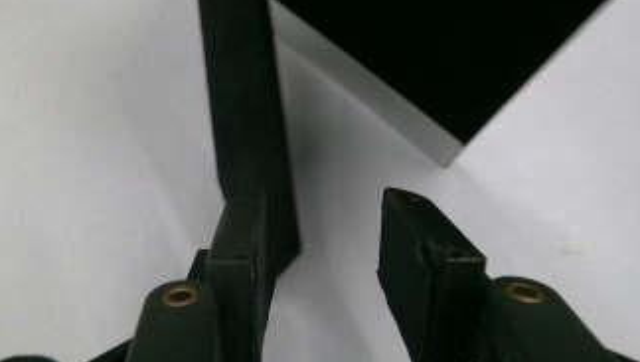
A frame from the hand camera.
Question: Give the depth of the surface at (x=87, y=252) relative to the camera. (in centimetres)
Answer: 14.9 cm

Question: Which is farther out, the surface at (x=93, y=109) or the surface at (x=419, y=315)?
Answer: The surface at (x=93, y=109)

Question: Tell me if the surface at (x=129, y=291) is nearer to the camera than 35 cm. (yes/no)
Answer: Yes

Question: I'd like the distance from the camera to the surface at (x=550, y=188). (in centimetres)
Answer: 19.1 cm

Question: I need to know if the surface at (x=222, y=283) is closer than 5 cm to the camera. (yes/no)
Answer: No

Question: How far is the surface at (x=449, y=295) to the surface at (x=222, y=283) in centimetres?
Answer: 3.8 cm

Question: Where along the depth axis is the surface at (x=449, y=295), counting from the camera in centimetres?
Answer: 7.4 cm

